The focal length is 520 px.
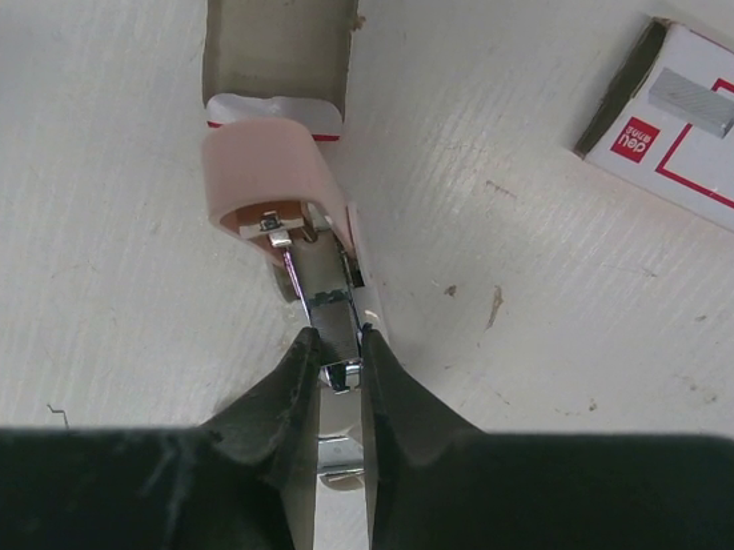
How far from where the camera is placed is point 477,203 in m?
0.162

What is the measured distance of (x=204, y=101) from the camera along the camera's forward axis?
5.83 inches

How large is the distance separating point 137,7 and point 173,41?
0.013m

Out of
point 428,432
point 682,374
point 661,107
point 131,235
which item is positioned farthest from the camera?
point 682,374

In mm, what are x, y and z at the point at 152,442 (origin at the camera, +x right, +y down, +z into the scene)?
(-14, 11, 33)

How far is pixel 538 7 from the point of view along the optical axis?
14.1cm

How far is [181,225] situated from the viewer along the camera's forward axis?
0.535 feet

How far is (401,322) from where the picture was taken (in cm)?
17.7

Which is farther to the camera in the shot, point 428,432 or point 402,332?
point 402,332

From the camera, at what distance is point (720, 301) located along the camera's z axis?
0.579 feet

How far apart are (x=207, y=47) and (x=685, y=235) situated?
0.513 feet

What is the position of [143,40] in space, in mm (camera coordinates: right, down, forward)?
(-63, -66, 142)

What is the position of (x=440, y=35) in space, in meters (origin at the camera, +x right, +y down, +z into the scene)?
(0.020, -0.066, 0.144)

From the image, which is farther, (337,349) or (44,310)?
(44,310)

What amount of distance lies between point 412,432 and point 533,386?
12.4 cm

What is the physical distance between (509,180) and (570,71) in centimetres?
3.4

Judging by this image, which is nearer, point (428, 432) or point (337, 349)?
point (428, 432)

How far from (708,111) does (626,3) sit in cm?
3.6

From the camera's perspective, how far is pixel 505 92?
15.0 centimetres

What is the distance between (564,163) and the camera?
158 mm

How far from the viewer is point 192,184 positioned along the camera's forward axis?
15.8 cm

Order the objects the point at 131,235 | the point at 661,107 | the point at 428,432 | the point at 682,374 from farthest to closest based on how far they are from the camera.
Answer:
the point at 682,374
the point at 131,235
the point at 661,107
the point at 428,432

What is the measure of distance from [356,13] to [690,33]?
0.085 metres
